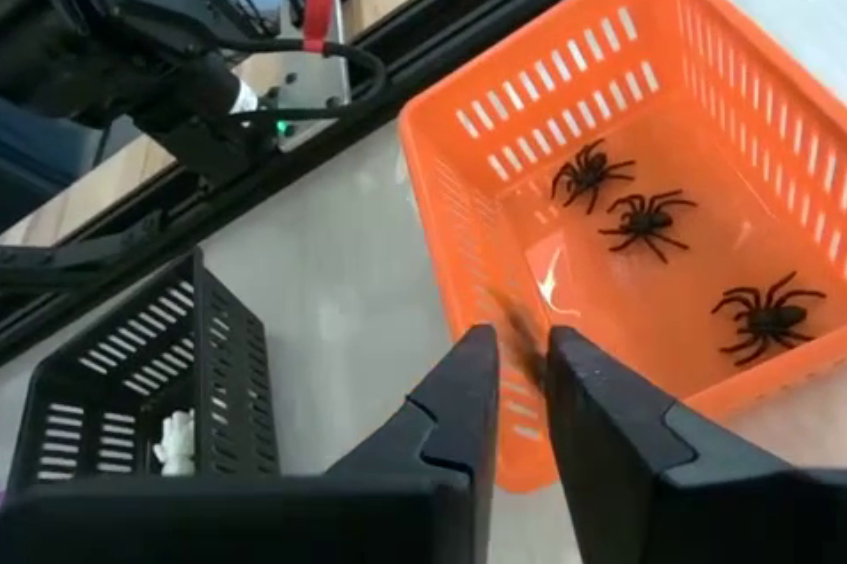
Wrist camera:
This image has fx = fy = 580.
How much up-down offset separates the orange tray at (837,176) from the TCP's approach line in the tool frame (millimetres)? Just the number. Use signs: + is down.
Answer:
-25
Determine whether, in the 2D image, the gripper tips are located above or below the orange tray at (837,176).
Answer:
below
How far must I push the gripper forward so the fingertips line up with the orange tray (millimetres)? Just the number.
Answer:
48
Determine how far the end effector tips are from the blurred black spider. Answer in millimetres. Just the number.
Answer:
74
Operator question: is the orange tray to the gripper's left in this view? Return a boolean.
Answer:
false
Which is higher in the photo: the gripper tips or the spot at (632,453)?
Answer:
the gripper tips
